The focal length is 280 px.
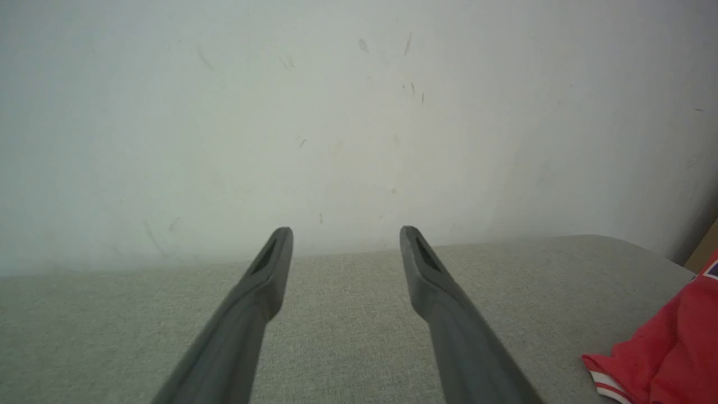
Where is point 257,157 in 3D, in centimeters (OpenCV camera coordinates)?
(-14.8, -5.6, 41.2)

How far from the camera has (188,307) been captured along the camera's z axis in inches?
10.32

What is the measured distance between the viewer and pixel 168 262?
455mm

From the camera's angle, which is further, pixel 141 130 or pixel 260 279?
pixel 141 130

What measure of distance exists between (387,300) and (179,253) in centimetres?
36.4

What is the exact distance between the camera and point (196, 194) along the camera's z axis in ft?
1.367

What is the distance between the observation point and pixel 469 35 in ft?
1.302

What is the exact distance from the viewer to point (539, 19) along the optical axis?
1.335 feet

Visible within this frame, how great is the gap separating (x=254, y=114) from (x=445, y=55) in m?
0.285

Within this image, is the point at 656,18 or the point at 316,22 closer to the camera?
the point at 316,22

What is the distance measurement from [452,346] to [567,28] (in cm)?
55.8

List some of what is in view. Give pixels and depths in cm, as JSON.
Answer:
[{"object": "scuffed white wall", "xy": [336, 111], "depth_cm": 40.6}]

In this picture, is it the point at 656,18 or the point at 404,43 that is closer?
the point at 404,43

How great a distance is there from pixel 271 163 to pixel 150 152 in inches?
6.40

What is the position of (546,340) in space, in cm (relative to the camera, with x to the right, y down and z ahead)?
(16.6, 12.7, 23.9)

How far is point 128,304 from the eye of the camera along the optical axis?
0.865 feet

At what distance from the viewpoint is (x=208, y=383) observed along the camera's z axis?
0.052 metres

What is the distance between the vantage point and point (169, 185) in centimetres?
40.3
